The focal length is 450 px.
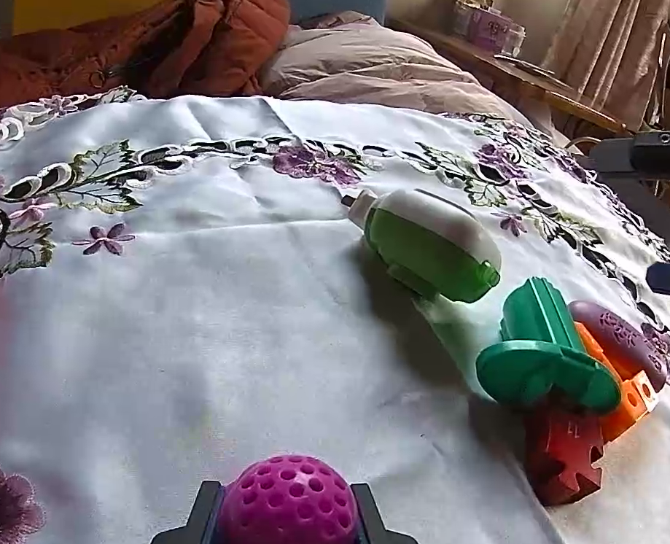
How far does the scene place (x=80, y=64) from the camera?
1.541 feet

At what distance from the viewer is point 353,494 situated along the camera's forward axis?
0.100 meters

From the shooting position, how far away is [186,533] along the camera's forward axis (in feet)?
0.261

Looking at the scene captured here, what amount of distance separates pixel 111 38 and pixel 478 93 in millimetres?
517

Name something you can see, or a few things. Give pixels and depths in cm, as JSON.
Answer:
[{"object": "embroidered white tablecloth", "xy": [163, 335], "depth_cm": 15.5}, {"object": "rust-coloured quilt", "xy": [149, 50], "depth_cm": 52.2}, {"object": "green-and-white bottle", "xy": [429, 247], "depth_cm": 18.5}, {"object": "purple egg", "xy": [619, 338], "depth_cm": 20.1}, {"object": "pink pillow", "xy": [367, 65], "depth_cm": 57.0}]

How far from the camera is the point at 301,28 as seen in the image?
0.769m

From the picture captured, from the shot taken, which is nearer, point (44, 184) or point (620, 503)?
point (620, 503)

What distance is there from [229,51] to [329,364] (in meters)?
0.515

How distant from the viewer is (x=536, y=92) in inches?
33.83

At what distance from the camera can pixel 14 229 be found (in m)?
0.187

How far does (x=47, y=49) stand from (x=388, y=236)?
2.138ft

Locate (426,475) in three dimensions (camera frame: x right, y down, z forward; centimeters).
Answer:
(3.3, 6.7, 13.9)

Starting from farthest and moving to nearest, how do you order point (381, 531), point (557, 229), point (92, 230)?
point (557, 229), point (92, 230), point (381, 531)

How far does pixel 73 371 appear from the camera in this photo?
0.133m

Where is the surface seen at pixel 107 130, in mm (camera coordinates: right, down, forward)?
(-155, -109, 280)

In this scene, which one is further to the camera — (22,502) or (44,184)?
(44,184)

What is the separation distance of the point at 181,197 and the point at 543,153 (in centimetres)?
43.4

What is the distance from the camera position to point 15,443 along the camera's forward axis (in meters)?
0.107
